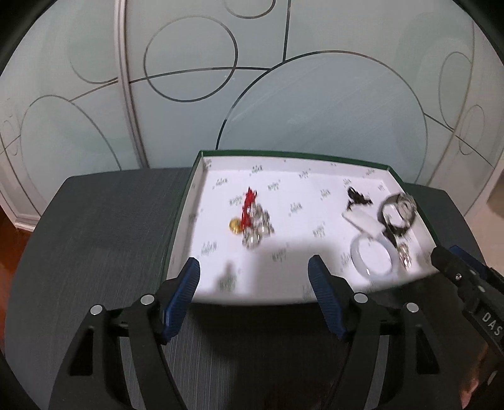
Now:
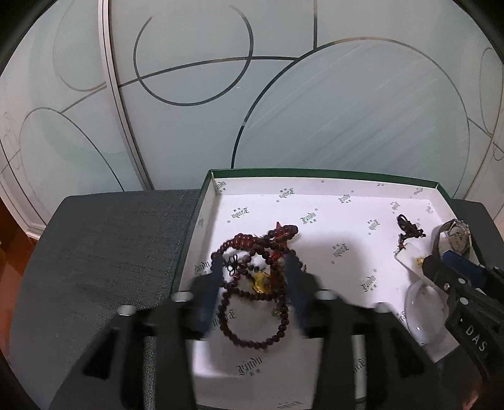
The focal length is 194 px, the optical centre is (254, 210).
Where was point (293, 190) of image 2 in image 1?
[262, 167]
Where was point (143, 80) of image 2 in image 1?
[150, 80]
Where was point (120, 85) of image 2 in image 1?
[130, 82]
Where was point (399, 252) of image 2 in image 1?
[346, 213]
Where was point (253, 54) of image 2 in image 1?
[236, 65]
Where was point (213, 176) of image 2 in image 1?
[203, 155]
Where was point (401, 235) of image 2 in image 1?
[349, 202]
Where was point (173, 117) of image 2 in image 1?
[172, 110]
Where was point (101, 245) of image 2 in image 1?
[110, 209]
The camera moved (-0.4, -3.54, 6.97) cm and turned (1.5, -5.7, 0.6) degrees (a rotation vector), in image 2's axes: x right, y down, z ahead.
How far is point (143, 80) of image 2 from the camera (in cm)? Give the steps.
Match in image 1: (150, 80)
Lens distortion: too large to triangulate
Estimated depth: about 17.6 cm
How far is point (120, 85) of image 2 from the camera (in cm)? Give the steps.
Match in image 1: (130, 82)
Lens distortion: too large to triangulate
Estimated depth: about 17.4 cm
